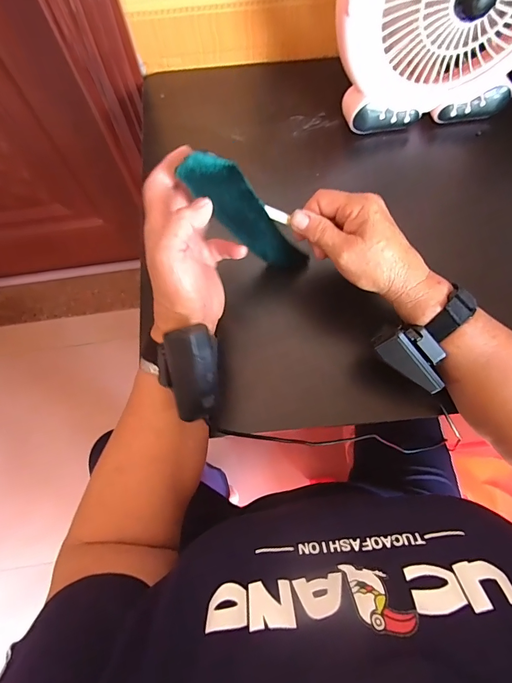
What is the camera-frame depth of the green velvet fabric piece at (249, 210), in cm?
34.6
